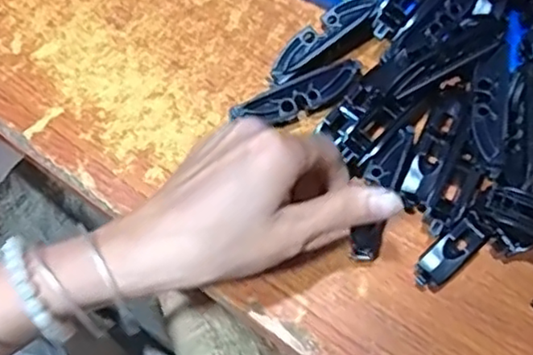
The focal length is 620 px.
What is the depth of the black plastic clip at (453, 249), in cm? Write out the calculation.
Edge pixels: (484, 218), (417, 284)
Real size ≈ 5.0 cm
Size in pixels = √((484 - 417)² + (284 - 218)²) = 94 px
Distance = focal length · real size / size in pixels = 620 · 5.0 / 94 = 33.0 cm
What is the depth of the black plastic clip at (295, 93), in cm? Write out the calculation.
Edge pixels: (232, 119), (360, 65)
Real size ≈ 7.8 cm
Size in pixels = √((360 - 232)² + (119 - 65)²) = 139 px
Distance = focal length · real size / size in pixels = 620 · 7.8 / 139 = 34.8 cm
